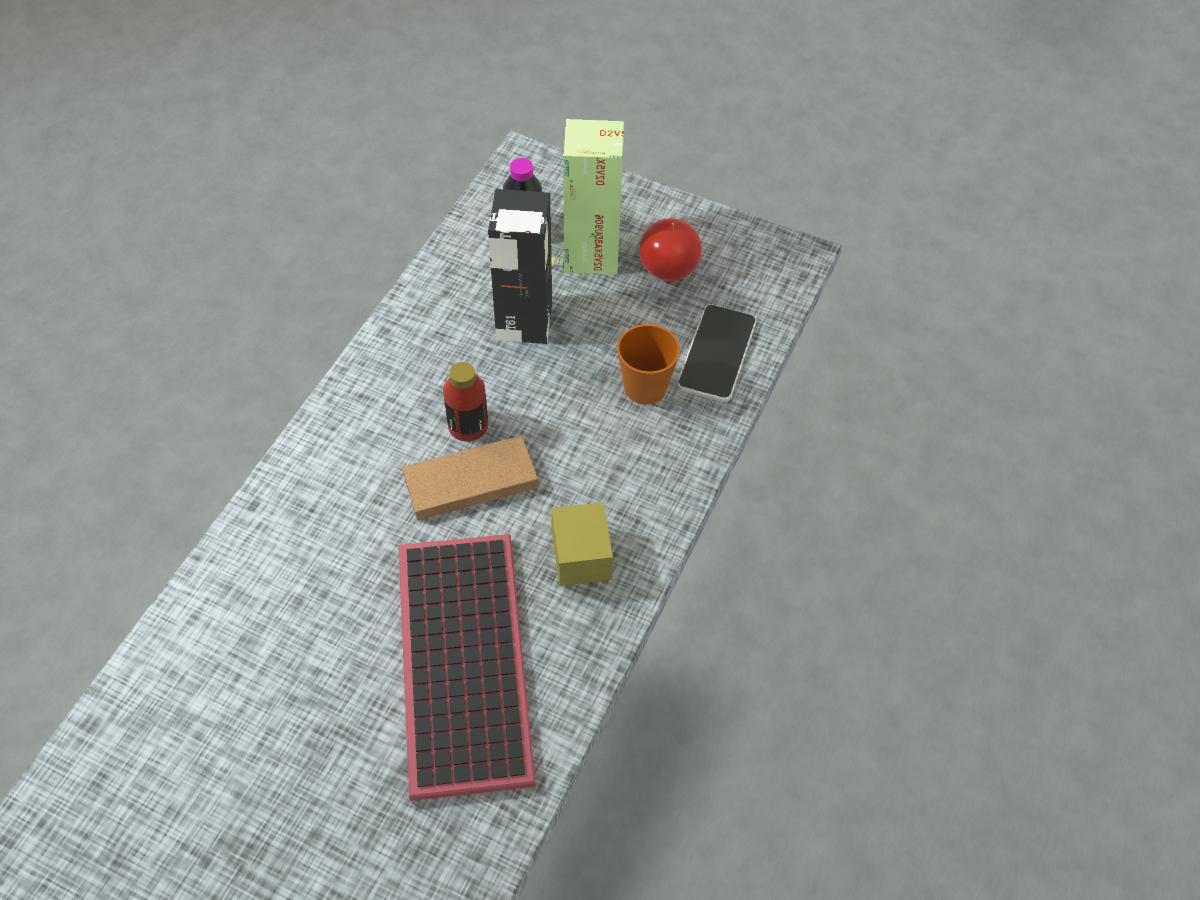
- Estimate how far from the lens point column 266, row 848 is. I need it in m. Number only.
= 1.30
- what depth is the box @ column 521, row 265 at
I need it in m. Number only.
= 1.55
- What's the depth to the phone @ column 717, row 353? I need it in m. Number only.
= 1.66
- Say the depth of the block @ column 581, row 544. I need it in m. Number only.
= 1.44
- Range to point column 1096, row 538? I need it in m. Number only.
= 2.46
